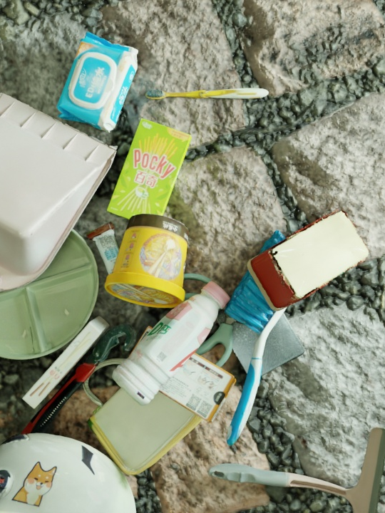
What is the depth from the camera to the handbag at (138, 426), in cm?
101.2
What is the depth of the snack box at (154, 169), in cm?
102.4
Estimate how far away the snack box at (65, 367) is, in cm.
100.6
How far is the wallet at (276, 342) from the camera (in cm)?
100.2
